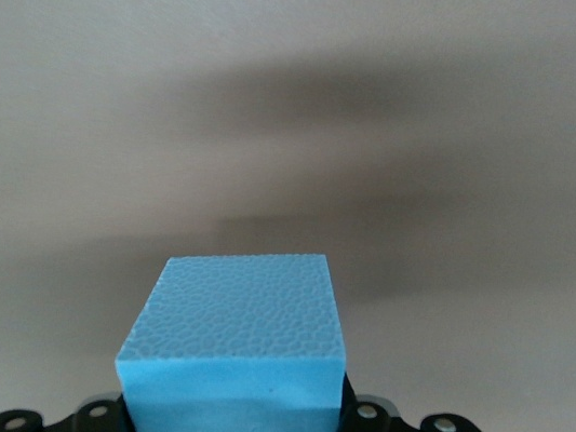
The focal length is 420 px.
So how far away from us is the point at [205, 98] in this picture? It's about 19.5 cm away.
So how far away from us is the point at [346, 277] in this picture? It's about 24.1 cm away.
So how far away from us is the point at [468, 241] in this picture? It's about 23.4 cm away.
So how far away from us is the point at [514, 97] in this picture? It's about 20.2 cm away.
